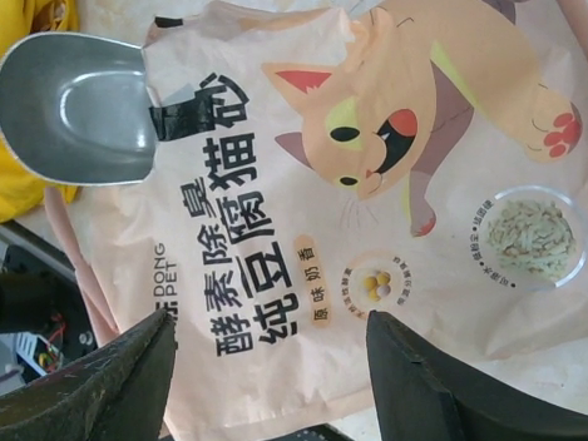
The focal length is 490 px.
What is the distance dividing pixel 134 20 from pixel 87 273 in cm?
31.5

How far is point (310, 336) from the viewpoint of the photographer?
0.262 metres

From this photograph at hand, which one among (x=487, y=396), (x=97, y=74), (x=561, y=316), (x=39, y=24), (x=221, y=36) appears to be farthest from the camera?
(x=39, y=24)

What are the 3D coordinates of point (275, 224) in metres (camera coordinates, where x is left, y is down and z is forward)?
(0.010, 0.003, 0.269)

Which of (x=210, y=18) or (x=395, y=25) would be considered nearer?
(x=395, y=25)

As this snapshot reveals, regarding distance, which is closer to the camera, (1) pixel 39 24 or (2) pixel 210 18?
(2) pixel 210 18

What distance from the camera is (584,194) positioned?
232 mm

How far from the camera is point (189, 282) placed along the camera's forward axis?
289 mm

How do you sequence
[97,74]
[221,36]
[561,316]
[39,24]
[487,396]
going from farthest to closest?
1. [39,24]
2. [97,74]
3. [221,36]
4. [561,316]
5. [487,396]

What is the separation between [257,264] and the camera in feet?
0.887

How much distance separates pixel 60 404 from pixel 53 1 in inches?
22.10

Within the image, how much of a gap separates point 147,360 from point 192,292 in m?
0.180

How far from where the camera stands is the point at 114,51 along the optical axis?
0.272 metres

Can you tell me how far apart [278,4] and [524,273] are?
284 millimetres

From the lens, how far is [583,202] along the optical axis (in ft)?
0.759

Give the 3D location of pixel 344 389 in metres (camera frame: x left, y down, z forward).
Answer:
(-0.026, 0.087, 0.248)

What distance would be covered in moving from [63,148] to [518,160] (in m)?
0.250

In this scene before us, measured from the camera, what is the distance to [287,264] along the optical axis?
0.269 meters

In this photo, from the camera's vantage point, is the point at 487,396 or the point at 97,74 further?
the point at 97,74

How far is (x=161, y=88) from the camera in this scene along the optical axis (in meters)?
0.266

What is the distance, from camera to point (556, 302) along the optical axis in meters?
0.235

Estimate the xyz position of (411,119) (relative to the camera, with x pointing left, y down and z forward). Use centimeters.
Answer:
(-5.8, -5.0, 24.8)

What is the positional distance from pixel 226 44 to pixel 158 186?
0.089 meters
